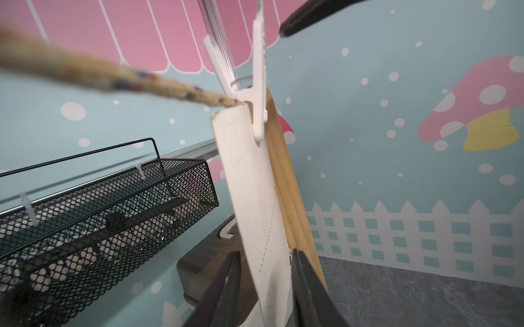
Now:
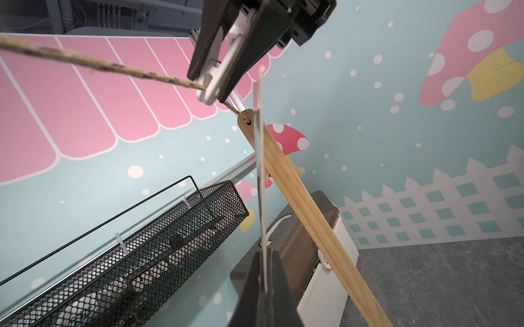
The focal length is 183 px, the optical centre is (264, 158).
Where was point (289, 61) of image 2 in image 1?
[301, 44]
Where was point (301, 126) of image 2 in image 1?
[292, 119]
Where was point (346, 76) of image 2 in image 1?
[356, 83]
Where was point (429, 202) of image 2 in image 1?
[390, 229]
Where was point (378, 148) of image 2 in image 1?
[362, 166]
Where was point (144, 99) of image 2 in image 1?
[108, 18]
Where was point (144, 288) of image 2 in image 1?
[51, 288]
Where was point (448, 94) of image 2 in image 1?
[444, 136]
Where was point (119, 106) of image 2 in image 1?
[65, 11]
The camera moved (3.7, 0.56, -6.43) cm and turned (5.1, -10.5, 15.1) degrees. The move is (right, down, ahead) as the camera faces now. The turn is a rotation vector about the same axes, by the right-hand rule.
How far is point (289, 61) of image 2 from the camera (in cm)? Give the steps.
Match in image 1: (301, 44)
Lens distortion: small, but non-square pixels can throw off triangulation
Depth by eye: about 54.4 cm
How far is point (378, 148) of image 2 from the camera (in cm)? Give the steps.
Match in image 1: (362, 166)
Lens distortion: small
Corrected for the turn = (362, 166) rotated by (-5.1, 10.5, -15.1) degrees = (411, 150)
Shift in x = 411 - 378 = 33 px
Pixels from centre = 411 - 264 = 147 px
Depth = (focal length * move right - pixels from centre * move ahead) / shift = (183 * 3.7 - 147 * (-6.43)) / 33 = (677.1 - (-945.21)) / 33 = 1622.31 / 33 = 49.2 cm
